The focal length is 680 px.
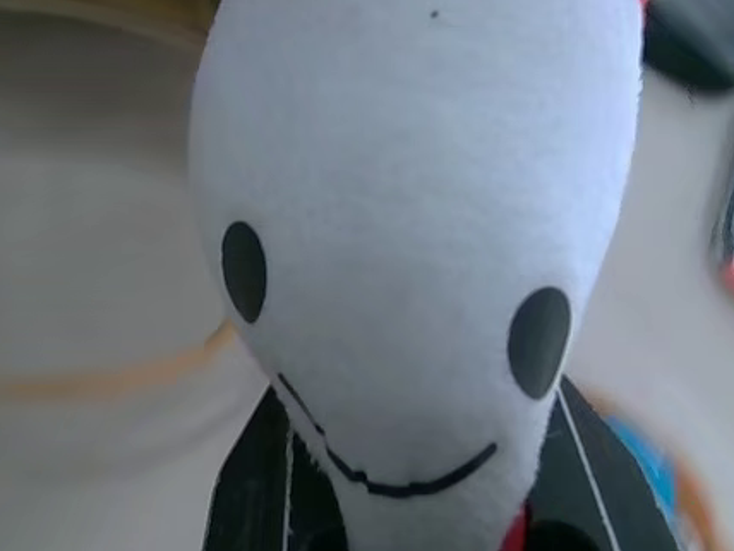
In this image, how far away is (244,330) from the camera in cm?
6.2

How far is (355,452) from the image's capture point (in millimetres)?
57

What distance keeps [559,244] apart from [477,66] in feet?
0.051

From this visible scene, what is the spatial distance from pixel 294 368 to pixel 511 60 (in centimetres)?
3.0

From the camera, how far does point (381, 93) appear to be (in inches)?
2.02

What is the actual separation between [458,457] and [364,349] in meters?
0.012

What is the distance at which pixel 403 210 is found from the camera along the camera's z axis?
5.1 centimetres

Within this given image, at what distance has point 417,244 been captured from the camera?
0.167 ft

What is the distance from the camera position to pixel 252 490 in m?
0.064

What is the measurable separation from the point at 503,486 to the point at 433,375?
0.013 m

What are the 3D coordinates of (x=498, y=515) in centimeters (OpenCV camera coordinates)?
(1.1, 2.0, 5.8)

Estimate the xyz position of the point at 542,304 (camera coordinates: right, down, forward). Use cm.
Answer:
(1.4, 0.2, 5.4)

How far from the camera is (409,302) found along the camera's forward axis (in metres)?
0.051

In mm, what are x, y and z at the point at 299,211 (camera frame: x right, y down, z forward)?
(-5, -5, 53)

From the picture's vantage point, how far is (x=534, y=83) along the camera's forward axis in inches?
2.08

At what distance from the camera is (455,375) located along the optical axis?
2.07 inches

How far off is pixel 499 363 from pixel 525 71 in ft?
0.075

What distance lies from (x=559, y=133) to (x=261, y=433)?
0.042m
